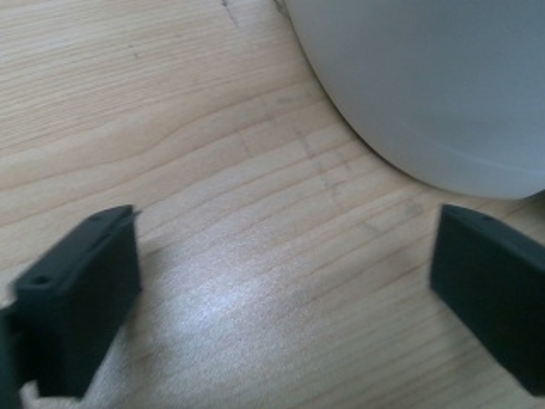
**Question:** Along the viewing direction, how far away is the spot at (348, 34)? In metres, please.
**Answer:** 0.107 metres

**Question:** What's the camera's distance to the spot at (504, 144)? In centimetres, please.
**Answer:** 9.4 centimetres

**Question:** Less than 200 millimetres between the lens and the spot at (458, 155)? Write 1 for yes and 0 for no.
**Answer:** 1

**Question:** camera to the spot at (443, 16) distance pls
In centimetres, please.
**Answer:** 8.1 centimetres

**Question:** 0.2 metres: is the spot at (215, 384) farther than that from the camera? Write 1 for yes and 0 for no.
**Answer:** 0

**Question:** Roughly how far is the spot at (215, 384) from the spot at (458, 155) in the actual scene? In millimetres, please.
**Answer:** 87 millimetres

